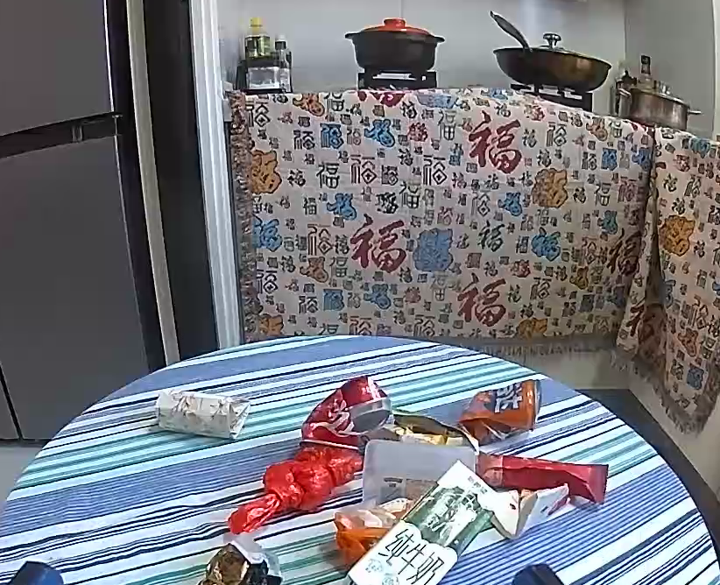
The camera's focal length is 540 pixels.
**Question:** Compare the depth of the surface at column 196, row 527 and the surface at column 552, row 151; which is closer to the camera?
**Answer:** the surface at column 196, row 527

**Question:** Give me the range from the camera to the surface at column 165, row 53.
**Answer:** 0.906 meters

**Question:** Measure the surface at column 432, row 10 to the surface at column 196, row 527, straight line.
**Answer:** 1.598 meters

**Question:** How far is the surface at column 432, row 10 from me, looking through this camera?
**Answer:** 1.500 meters

